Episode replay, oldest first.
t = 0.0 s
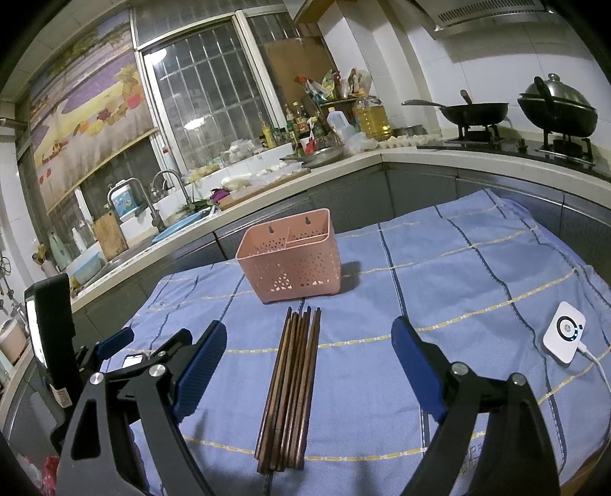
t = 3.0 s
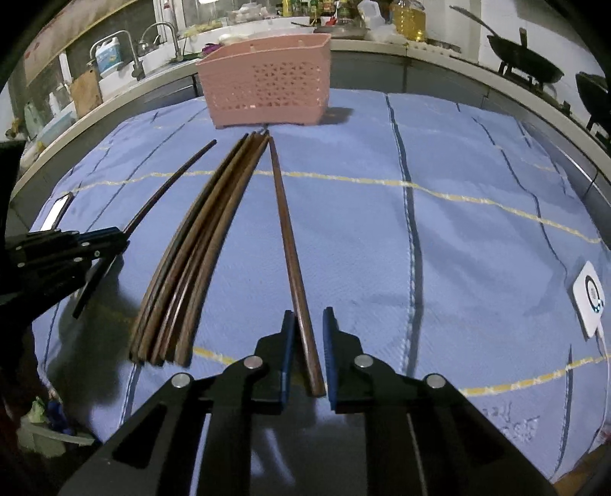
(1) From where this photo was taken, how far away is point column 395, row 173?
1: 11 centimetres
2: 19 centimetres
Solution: 2
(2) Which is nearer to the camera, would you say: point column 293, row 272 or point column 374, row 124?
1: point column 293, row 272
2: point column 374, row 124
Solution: 1
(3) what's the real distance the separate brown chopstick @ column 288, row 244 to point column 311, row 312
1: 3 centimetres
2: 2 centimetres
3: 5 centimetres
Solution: 3
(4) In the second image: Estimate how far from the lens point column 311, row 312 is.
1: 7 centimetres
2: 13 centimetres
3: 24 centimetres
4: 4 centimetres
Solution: 2
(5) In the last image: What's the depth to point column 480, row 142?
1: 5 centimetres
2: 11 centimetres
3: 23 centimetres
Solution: 3
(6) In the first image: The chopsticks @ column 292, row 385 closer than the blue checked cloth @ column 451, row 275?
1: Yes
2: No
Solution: 1
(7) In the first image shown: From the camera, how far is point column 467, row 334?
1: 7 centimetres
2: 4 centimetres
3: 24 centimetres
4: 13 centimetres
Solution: 3
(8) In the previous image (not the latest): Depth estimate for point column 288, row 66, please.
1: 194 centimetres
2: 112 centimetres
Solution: 2
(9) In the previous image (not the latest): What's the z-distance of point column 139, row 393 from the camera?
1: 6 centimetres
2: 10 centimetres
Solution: 1
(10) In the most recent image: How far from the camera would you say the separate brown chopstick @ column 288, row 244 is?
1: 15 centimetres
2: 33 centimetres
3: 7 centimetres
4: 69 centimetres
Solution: 1
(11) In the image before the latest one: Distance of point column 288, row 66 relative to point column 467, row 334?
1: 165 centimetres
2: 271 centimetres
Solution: 1
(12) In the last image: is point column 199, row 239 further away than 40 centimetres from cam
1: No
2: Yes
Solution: 1
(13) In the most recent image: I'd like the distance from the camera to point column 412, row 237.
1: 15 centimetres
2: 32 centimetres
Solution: 1
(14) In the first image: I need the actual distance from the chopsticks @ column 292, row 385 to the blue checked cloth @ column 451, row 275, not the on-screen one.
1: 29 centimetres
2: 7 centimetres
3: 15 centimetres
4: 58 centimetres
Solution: 1
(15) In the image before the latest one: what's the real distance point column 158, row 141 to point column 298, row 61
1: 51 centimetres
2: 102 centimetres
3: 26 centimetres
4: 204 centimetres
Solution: 2
